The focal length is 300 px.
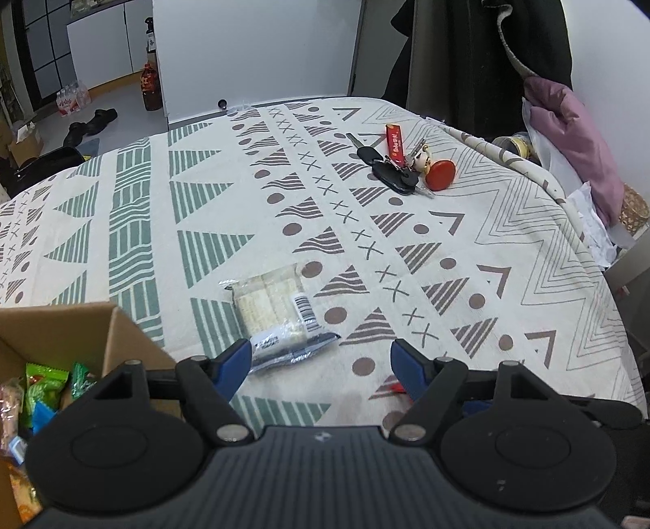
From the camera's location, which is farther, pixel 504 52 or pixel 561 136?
pixel 504 52

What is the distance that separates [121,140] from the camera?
3.955 ft

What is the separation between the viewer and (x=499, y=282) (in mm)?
270

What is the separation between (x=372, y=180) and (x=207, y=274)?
0.704 feet

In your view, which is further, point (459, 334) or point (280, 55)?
point (280, 55)

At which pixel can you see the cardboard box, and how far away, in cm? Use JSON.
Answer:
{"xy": [122, 338], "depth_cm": 12.0}

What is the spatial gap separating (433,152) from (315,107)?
0.208 metres

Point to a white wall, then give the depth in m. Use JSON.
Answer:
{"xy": [260, 49], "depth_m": 1.066}

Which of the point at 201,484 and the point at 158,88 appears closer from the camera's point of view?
the point at 201,484

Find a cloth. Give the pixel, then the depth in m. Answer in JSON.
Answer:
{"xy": [406, 195], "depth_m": 0.337}

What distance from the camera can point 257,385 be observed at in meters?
0.202

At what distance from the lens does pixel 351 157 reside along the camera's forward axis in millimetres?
369

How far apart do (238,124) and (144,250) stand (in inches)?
9.86

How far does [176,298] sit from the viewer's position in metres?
0.238

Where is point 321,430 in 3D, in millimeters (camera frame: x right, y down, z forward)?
(0, 35, 60)

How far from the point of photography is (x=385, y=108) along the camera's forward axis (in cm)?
44.1

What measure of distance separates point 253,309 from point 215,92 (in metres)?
1.350

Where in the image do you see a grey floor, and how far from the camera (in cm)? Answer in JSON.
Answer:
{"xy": [114, 98], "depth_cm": 153.5}

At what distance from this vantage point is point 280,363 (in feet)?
0.669

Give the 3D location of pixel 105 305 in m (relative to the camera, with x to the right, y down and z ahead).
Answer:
(-0.106, 0.017, 0.120)

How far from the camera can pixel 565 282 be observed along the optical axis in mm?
257
